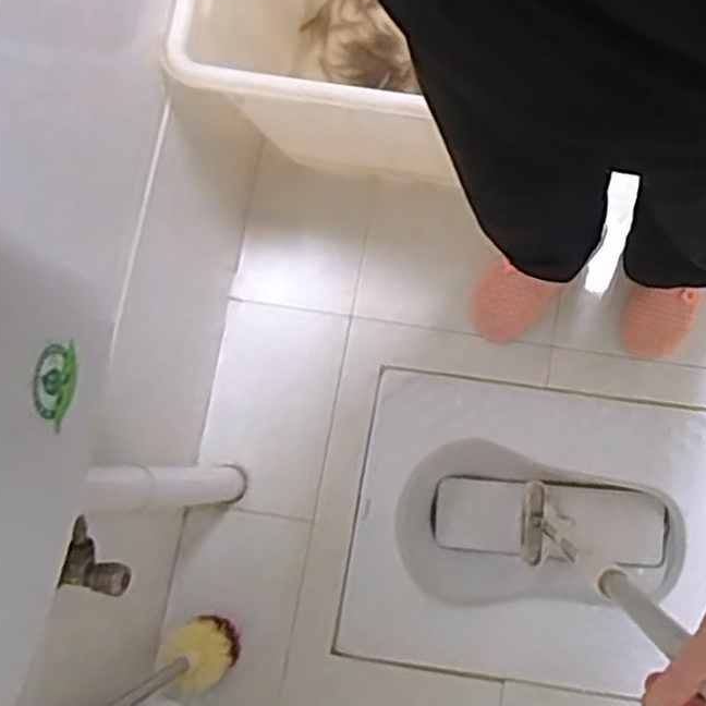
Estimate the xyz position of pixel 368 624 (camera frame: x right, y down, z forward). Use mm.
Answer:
(28, 387, 1178)

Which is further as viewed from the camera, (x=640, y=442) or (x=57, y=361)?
(x=640, y=442)

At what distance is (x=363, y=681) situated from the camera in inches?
45.86

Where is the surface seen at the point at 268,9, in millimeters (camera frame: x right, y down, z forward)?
(-114, -502, 1241)

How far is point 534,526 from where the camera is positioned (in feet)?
4.011

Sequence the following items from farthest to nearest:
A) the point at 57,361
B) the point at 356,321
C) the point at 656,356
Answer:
the point at 356,321 > the point at 656,356 > the point at 57,361

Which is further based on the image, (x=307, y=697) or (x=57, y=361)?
(x=307, y=697)

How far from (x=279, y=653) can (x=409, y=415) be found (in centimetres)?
37.7

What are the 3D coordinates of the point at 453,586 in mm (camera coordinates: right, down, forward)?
(154, 349, 1209)

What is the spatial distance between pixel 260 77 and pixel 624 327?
615 millimetres

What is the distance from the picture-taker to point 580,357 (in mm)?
1186

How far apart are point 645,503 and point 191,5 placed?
3.053ft

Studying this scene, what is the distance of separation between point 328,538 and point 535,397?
14.50 inches

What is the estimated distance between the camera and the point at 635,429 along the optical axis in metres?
1.165

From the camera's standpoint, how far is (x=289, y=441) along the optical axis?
1.262m

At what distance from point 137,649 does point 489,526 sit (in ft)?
1.719

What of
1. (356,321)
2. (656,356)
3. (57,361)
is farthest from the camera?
(356,321)

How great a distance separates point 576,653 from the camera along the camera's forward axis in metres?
1.144

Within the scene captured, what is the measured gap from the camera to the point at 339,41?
135.1 cm

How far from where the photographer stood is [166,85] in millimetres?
1041

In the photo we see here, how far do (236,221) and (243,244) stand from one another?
36 millimetres

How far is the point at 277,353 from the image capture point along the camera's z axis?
1.293m
